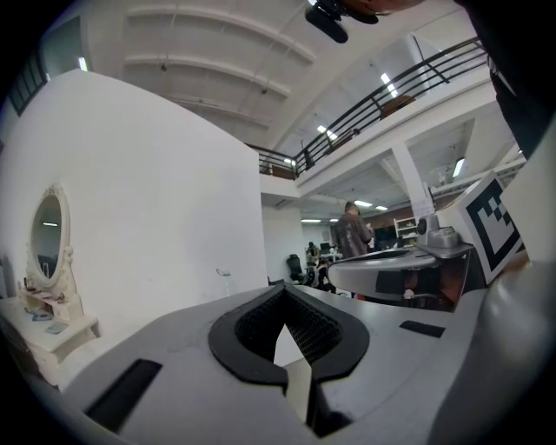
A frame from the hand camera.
Question: Determine whether point (177, 222) or point (261, 129) is closer to the camera.
Answer: Point (177, 222)

Question: Any idea how far point (263, 115) is from point (177, 222)?
Answer: 4.80 meters

Question: checking depth order, point (312, 150) or point (263, 115) nearer the camera?
Answer: Point (312, 150)

Question: Point (400, 210) is further than point (318, 279) by how much?
Answer: 2.00 meters

Question: Distance from point (261, 129) to point (269, 177)?
Answer: 2.96 meters

Question: How far off is point (269, 177) from whoever took this picture?
Answer: 2.72 meters

Question: If you measured straight from point (312, 150) to point (400, 210) with a ruler, what would you get?
Answer: 4.81 meters

